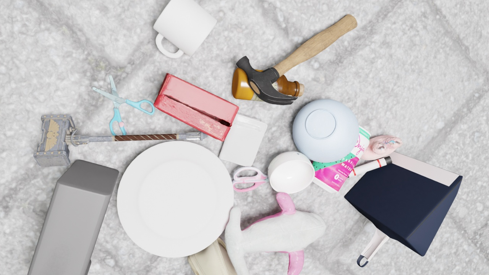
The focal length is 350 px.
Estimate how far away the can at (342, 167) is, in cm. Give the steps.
Opposite edges: (360, 126), (319, 186)
Actual size across the line of sight ≈ 17.4 cm
Apparent size = √((360 − 319)² + (186 − 126)²) = 73 px
Distance = focal length × actual size / apparent size = 350 × 17.4 / 73 = 83.4 cm
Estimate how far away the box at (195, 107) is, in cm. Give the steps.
Opposite edges: (159, 90), (232, 124)
Actual size across the line of sight ≈ 16.4 cm
Apparent size = √((232 − 159)² + (124 − 90)²) = 81 px
Distance = focal length × actual size / apparent size = 350 × 16.4 / 81 = 70.9 cm
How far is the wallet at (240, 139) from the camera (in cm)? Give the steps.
Opposite edges: (251, 117), (233, 163)
Actual size across the line of sight ≈ 11.2 cm
Apparent size = √((251 − 233)² + (163 − 117)²) = 49 px
Distance = focal length × actual size / apparent size = 350 × 11.2 / 49 = 80.0 cm
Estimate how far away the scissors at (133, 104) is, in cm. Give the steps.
Opposite edges: (92, 87), (126, 134)
Actual size across the line of sight ≈ 12.2 cm
Apparent size = √((126 − 92)² + (134 − 87)²) = 58 px
Distance = focal length × actual size / apparent size = 350 × 12.2 / 58 = 73.6 cm
